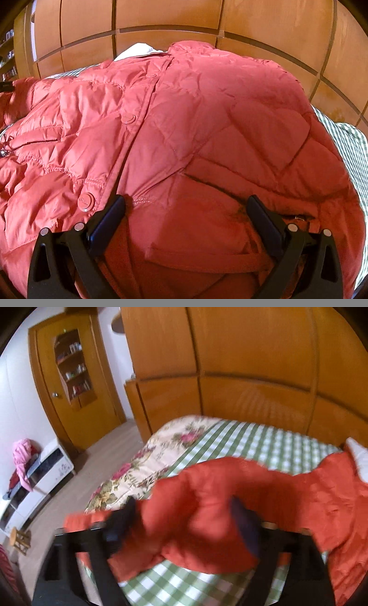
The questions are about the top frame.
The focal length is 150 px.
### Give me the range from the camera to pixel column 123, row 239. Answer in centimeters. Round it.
About 8 cm.

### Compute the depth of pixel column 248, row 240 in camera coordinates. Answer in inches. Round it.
Pixel column 248, row 240 sits about 3 in away.

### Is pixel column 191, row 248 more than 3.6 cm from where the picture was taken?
yes

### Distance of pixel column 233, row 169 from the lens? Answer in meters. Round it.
Estimated at 0.12 m.

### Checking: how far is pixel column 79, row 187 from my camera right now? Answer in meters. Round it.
0.11 m from the camera.

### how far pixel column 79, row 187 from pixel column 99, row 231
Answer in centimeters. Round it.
It's about 7 cm.

